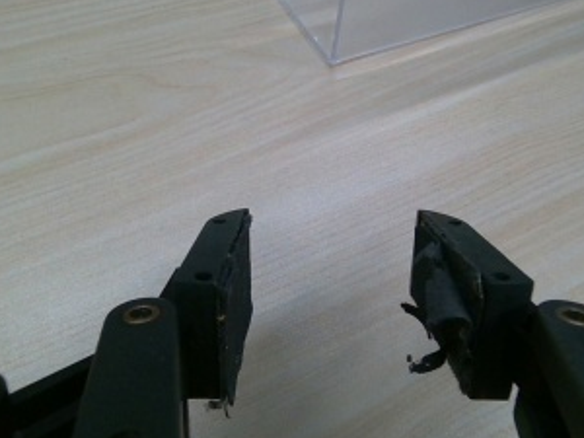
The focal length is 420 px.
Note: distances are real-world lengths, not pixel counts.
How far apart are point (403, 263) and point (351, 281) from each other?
2.0 cm

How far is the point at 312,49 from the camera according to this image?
196 mm

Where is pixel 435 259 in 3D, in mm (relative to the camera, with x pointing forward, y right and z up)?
(82, 28, -8)

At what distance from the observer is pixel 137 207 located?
0.492 ft

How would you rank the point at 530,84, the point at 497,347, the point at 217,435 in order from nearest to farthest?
the point at 497,347 → the point at 217,435 → the point at 530,84

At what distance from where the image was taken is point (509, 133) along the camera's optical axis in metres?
0.176

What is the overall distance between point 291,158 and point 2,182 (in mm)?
105

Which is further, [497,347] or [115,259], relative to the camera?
[115,259]

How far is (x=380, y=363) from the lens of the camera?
126mm

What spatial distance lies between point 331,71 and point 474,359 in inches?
5.89

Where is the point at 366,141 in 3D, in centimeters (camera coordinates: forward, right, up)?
(17.0, 3.0, 3.1)

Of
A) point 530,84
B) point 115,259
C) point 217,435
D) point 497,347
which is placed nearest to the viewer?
point 497,347

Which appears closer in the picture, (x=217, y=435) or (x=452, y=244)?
(x=452, y=244)

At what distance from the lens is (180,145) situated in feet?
0.541

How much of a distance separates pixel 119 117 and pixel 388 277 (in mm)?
122

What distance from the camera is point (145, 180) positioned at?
0.511ft

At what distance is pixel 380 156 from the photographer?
166mm

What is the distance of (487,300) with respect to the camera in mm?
66

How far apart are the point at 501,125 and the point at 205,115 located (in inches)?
4.88

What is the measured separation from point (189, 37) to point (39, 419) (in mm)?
176

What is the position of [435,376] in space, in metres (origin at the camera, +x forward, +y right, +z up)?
(0.125, 0.043, -0.047)

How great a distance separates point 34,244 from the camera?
0.463ft

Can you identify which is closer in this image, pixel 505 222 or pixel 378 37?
pixel 505 222
